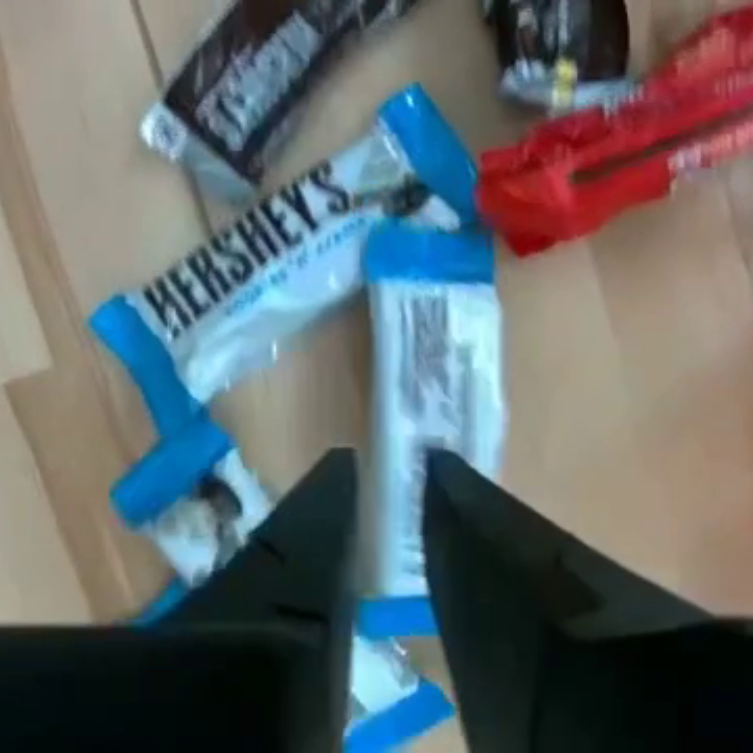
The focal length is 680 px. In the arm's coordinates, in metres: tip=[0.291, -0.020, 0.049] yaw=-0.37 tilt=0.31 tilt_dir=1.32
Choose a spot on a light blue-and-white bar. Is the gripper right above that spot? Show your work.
Light blue-and-white bar: pixel (419, 427)
Going straight down, the gripper lands at: (395, 447)
Error right in the image ~ 0.005 m
Error up in the image ~ 0.004 m
Image right, in the arm's axes = (cos(yaw), sin(yaw)) = (cos(-0.37), sin(-0.37)) = (0.932, -0.362)
Image up, in the arm's axes = (-sin(yaw), cos(yaw)) = (0.362, 0.932)
Move = error right * image right + error up * image up = 0.005 * (0.932, -0.362) + 0.004 * (0.362, 0.932) = (0.006, 0.002) m
Target = tip + move = (0.291, -0.020) + (0.006, 0.002) = (0.297, -0.018) m
Distance to move = sqrt(0.006**2 + 0.002**2) = 0.006 m
Lined up (within 0.02 m)? 0.006 < 0.02, so yes
